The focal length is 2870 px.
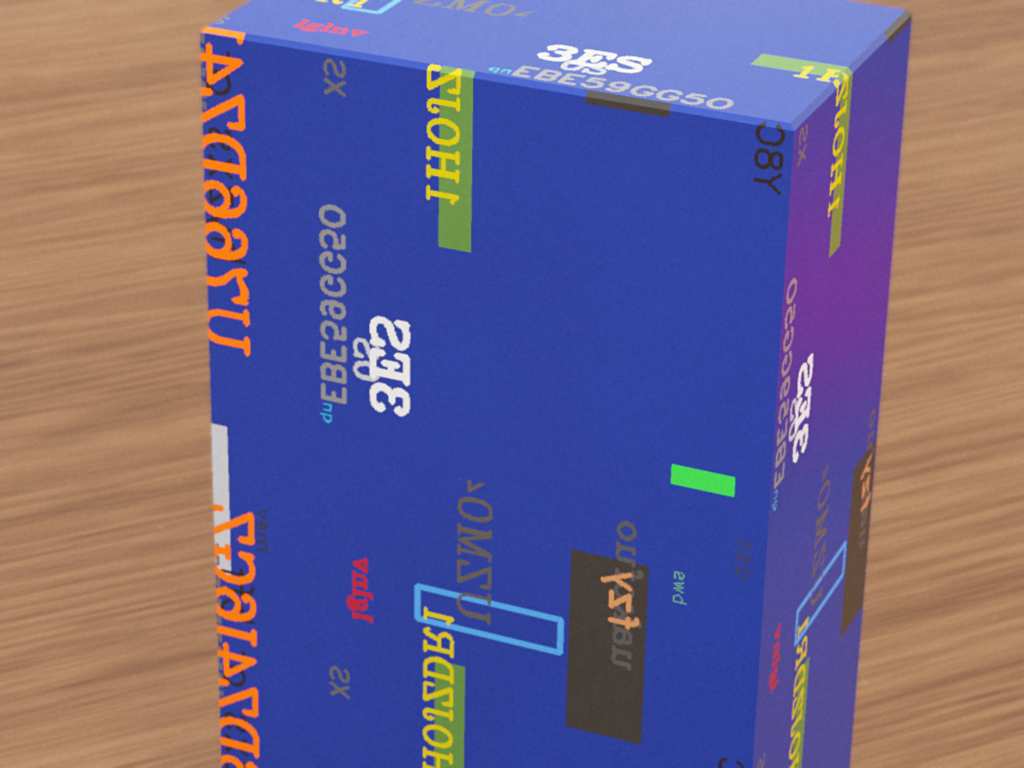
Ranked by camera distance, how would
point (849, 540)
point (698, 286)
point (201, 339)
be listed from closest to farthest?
1. point (698, 286)
2. point (849, 540)
3. point (201, 339)

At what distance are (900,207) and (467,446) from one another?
1.289 feet

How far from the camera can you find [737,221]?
0.404m

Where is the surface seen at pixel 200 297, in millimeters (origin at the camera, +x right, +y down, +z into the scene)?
(-81, -22, 743)

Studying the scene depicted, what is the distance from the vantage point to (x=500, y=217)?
0.420 metres

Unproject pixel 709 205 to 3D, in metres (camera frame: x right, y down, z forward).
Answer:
(0.028, -0.025, 0.405)

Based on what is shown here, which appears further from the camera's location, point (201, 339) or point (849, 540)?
point (201, 339)

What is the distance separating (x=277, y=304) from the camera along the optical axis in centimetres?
44.2

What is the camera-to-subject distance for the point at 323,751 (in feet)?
1.554

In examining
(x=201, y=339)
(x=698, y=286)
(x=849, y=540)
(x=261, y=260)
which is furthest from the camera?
(x=201, y=339)

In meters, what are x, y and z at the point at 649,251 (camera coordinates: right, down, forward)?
(0.020, -0.019, 0.412)

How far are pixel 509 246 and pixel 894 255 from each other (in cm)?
37.1

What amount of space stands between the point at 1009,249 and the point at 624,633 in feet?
1.215

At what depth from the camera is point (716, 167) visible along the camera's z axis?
0.402 m

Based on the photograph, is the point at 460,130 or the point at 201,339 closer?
the point at 460,130

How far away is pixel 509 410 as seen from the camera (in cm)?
43.2

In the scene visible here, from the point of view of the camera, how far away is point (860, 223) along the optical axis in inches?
17.23

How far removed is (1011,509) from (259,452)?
0.245 meters

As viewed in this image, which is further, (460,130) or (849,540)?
(849,540)

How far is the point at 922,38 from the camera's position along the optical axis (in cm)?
94.3

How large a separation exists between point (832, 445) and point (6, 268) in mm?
363

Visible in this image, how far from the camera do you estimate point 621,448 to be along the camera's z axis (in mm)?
427

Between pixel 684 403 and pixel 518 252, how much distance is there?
33 mm
